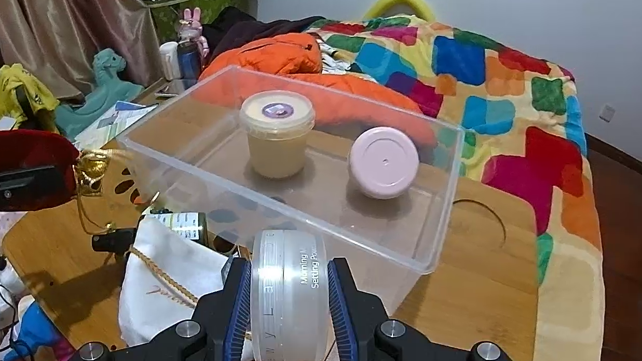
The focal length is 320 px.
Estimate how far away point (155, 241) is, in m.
0.18
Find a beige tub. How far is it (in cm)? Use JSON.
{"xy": [277, 141], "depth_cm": 27.2}
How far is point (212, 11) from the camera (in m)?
1.54
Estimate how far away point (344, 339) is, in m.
0.08
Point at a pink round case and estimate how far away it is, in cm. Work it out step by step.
Location: (383, 163)
Edge pixels: (374, 198), (392, 127)
Span in the image = √((392 − 374)² + (198 − 127)²) = 73 px
Real span ≈ 6.2 cm
Depth = focal length × real span / span in the image = 320 × 6.2 / 73 = 27.2 cm
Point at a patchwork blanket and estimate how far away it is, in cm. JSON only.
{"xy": [499, 94], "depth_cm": 60.0}
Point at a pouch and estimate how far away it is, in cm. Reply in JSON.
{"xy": [27, 156], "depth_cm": 14.5}
